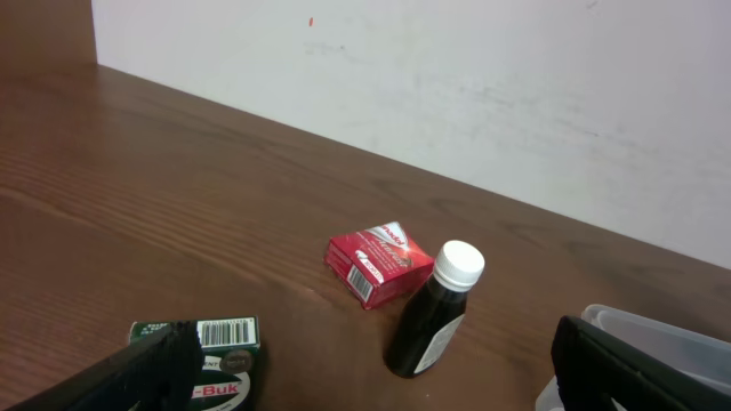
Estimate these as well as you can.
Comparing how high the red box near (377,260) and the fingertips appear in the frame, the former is higher.
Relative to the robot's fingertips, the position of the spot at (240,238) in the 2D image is higher.
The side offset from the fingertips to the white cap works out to 6.1 centimeters right.
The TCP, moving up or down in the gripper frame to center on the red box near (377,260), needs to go 11.9 centimeters down.
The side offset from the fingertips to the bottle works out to 4.5 centimeters right.
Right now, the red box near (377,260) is 24.1 centimeters from the gripper tips.
